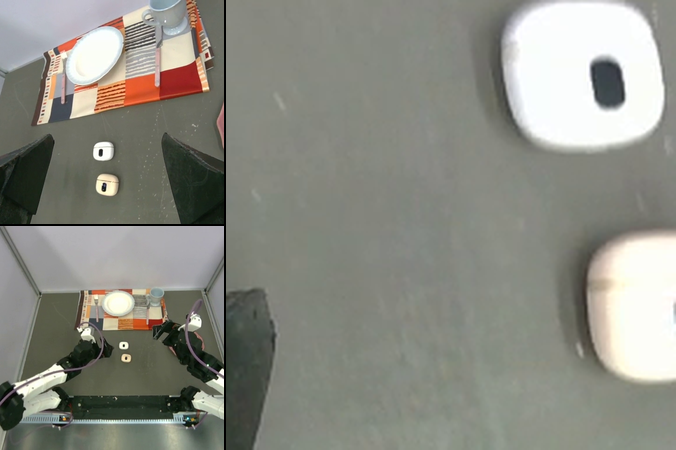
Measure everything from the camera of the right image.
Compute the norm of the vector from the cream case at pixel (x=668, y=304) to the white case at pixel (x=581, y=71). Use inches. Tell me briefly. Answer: It's about 3.0 inches.
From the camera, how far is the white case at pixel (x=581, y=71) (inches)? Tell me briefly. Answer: I'd estimate 10.7 inches.
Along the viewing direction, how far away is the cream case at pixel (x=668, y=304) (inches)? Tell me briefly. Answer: It's roughly 10.8 inches from the lens.
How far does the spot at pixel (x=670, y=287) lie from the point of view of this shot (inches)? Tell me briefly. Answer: Looks like 10.8 inches.
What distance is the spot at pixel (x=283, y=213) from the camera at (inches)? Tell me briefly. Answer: 10.1 inches or so.
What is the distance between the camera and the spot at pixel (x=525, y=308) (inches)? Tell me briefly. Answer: 11.1 inches.
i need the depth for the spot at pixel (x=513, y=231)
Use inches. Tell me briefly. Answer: Somewhere near 11.1 inches.
